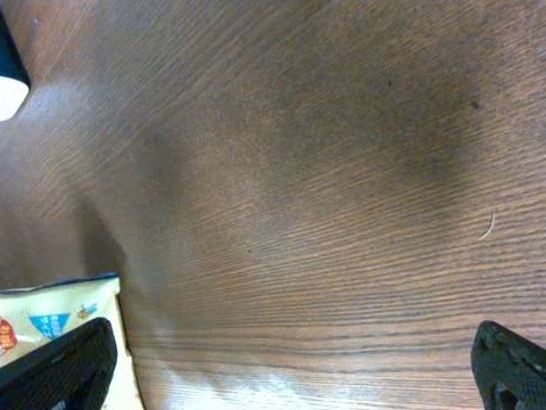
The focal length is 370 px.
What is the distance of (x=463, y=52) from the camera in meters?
0.130

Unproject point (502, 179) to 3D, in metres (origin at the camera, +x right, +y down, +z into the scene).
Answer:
(0.085, -0.009, 0.132)

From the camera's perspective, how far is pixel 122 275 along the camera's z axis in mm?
334

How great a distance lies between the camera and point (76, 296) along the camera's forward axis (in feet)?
1.114

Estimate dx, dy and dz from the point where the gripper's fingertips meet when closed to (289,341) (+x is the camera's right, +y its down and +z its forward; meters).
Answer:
(0.005, 0.047, 0.127)

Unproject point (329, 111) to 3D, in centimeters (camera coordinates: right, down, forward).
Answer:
(2.6, -4.3, 16.9)

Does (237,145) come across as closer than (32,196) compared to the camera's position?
Yes

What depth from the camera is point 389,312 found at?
6.87 inches

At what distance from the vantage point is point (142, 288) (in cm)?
31.6

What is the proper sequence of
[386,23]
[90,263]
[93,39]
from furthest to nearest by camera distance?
1. [90,263]
2. [93,39]
3. [386,23]

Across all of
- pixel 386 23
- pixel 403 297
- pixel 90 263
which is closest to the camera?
pixel 386 23

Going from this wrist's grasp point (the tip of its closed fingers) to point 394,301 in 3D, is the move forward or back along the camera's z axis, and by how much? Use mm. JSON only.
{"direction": "forward", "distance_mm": 77}

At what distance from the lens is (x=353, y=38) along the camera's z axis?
15.4 centimetres

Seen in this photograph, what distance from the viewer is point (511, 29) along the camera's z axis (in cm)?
11.9

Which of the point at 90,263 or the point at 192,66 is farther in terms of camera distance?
the point at 90,263

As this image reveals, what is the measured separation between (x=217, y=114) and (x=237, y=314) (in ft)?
0.424

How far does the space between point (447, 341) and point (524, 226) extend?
0.204 ft

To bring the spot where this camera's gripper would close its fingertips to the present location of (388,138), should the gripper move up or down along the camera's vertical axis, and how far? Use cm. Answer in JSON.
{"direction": "up", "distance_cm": 6.3}

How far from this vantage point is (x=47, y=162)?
37.3cm

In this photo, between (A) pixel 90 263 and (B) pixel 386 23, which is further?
(A) pixel 90 263

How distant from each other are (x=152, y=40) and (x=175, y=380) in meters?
0.269

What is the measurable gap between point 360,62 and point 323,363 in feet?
0.529

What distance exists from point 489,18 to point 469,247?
0.085m

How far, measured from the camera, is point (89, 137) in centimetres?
30.9

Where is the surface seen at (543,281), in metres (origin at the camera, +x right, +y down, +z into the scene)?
(0.100, 0.029, 0.131)

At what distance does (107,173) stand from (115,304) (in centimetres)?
12.6

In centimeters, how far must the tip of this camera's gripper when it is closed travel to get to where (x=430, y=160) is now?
9.4
